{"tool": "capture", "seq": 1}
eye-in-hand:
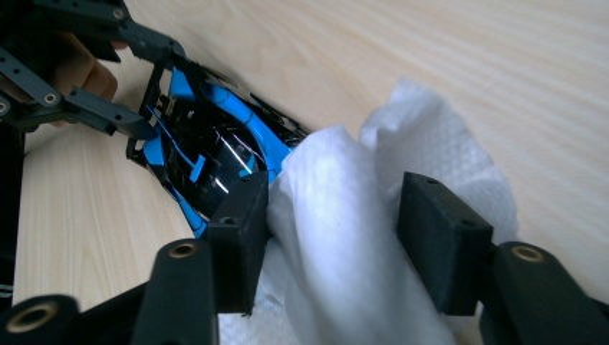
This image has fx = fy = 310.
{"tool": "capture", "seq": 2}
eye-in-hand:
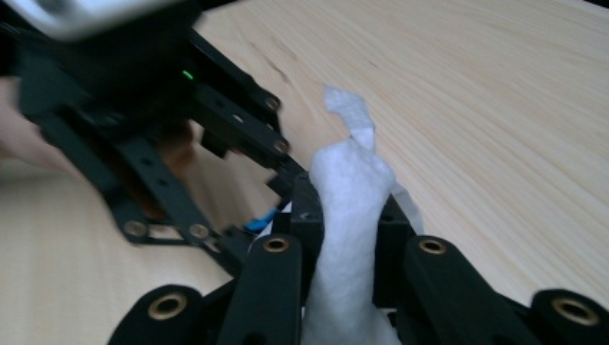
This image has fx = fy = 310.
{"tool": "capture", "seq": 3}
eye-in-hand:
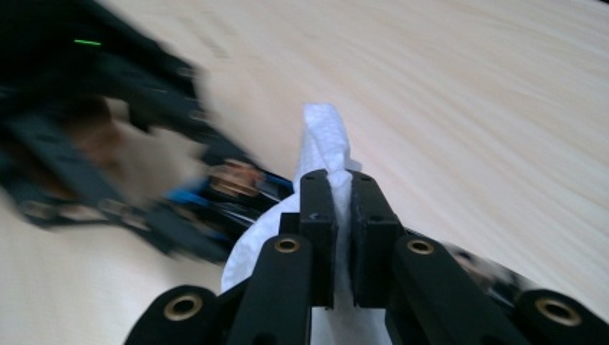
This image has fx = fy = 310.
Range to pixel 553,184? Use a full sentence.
The camera is separated from pixel 553,184 by 0.193 metres.

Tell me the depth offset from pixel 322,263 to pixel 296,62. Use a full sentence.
The depth of pixel 296,62 minus the depth of pixel 322,263 comes out to 0.200 metres.

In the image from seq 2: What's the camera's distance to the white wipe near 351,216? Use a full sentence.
The white wipe near 351,216 is at a depth of 0.074 metres.

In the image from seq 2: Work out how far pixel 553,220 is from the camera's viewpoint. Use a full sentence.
The estimated depth of pixel 553,220 from the camera is 0.186 metres.

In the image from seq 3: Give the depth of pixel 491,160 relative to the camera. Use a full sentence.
The z-distance from the camera to pixel 491,160 is 0.206 metres.

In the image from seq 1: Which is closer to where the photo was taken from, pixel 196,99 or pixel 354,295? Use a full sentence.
Of the two, pixel 196,99 and pixel 354,295, the one nearest the camera is pixel 354,295.

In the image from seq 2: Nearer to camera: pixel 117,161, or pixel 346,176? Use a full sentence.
Between pixel 346,176 and pixel 117,161, the nearer to the camera turns out to be pixel 346,176.

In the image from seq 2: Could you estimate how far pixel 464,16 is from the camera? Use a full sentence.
The range from the camera to pixel 464,16 is 0.343 metres.

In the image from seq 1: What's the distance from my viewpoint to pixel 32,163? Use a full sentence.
The z-distance from the camera to pixel 32,163 is 0.313 metres.

